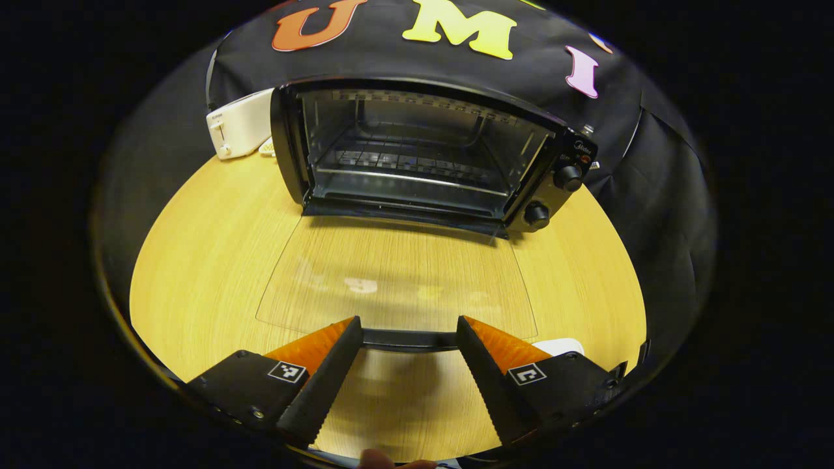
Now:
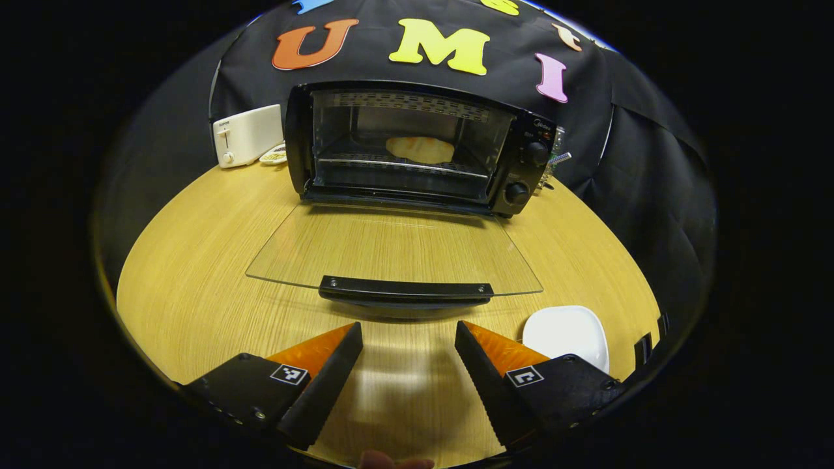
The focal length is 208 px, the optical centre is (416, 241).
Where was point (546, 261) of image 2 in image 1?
[552, 287]
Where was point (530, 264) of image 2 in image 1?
[535, 291]
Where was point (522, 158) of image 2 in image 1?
[551, 181]
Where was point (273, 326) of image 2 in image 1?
hidden
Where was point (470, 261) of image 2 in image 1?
[475, 288]
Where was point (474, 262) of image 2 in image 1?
[479, 289]
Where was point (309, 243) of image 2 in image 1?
[313, 265]
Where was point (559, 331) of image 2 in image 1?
hidden
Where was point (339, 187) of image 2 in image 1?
[341, 199]
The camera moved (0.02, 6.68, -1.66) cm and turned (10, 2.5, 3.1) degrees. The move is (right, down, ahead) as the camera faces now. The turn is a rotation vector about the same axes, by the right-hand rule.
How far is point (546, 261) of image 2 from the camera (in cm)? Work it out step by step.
In image 1: (552, 287)
Lens distortion: too large to triangulate
Depth by eye ≈ 23.3 cm
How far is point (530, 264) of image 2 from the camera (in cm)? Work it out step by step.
In image 1: (535, 291)
Lens distortion: too large to triangulate
Depth by eye ≈ 22.5 cm
